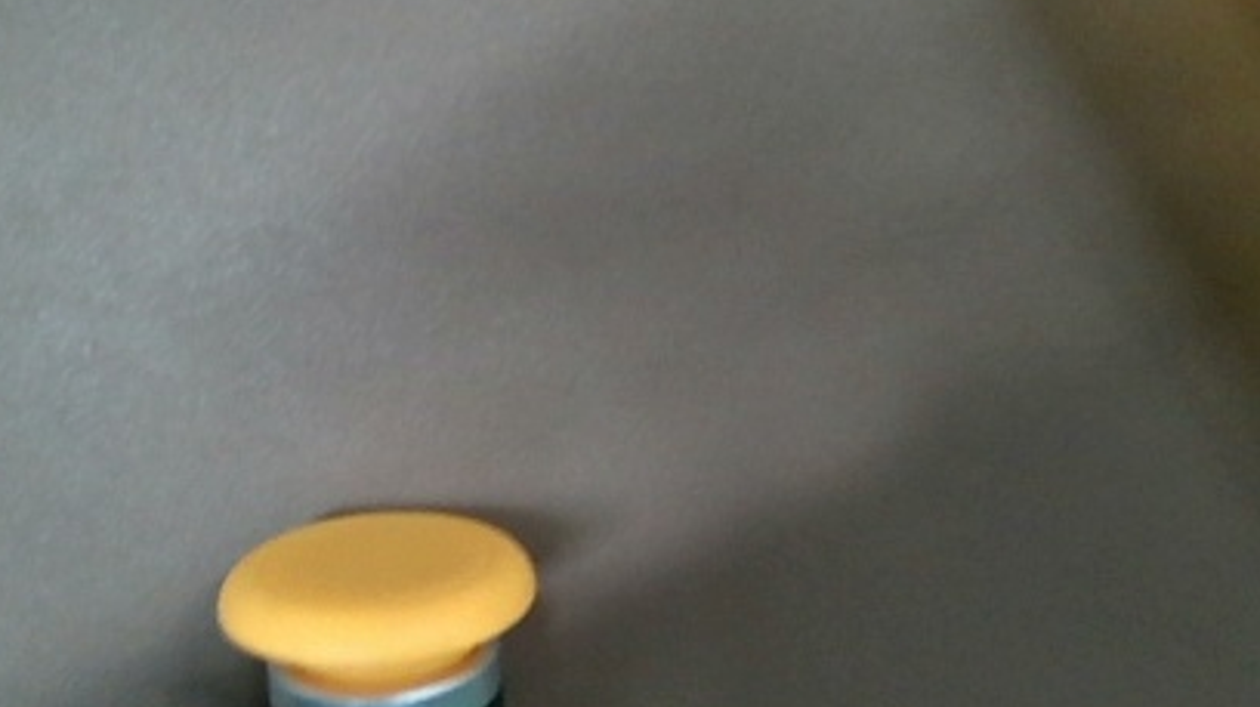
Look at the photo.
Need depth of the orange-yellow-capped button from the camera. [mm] Approx. 149 mm.
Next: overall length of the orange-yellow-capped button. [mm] Approx. 40 mm.
